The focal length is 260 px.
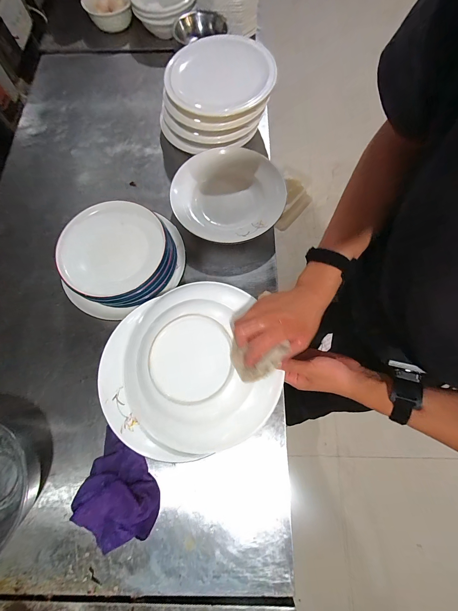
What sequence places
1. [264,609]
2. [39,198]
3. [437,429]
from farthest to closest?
[39,198] > [264,609] > [437,429]

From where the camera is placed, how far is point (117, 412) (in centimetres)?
46.1

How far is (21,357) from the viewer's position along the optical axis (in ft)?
2.008

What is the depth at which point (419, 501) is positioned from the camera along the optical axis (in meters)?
1.414

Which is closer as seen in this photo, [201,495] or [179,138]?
[201,495]

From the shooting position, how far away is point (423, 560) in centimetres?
130.9

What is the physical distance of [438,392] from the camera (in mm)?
343

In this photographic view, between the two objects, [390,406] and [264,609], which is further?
[264,609]

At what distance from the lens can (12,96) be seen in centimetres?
172.1

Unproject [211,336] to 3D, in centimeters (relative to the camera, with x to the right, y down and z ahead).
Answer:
(-2.8, 5.2, 42.9)

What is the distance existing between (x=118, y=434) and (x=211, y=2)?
3.975 ft

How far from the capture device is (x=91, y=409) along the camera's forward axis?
574mm

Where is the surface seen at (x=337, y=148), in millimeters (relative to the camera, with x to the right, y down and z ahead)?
(738, -1067, 1742)

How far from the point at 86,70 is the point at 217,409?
1.227 meters

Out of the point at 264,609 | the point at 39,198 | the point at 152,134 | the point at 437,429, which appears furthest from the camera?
the point at 152,134

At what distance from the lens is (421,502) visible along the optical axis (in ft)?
4.629

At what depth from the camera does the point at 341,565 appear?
128.4 centimetres

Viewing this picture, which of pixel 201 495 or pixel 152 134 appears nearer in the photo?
pixel 201 495

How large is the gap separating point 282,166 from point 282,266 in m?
0.682

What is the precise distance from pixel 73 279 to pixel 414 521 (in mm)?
1977

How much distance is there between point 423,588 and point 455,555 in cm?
23.6

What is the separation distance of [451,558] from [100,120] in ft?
8.121

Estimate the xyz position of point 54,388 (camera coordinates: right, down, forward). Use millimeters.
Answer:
(-407, 194, 601)
